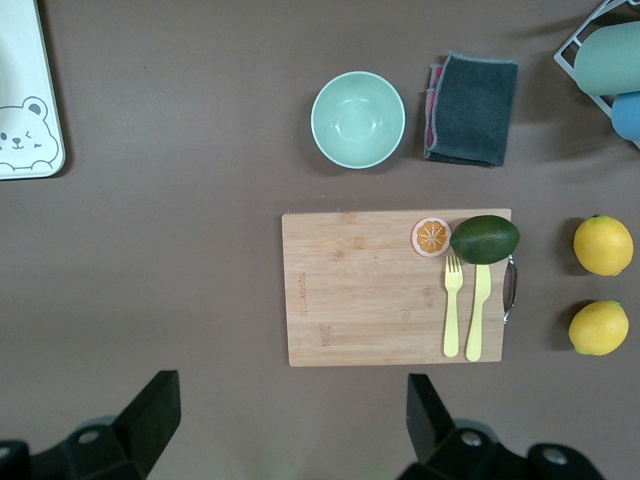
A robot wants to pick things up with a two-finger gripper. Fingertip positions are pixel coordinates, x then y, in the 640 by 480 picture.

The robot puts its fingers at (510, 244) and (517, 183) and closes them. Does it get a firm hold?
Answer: No

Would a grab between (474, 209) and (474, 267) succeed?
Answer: Yes

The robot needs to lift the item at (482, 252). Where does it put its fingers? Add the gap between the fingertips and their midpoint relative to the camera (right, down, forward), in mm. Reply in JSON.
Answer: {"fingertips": [[481, 207], [482, 268]], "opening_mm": 84, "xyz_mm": [217, -4, 525]}

